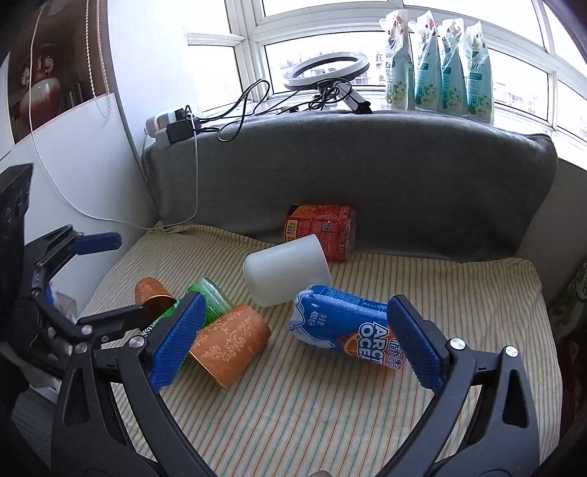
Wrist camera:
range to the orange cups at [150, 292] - 249 millimeters
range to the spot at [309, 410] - 172 millimeters
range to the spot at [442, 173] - 259 millimeters
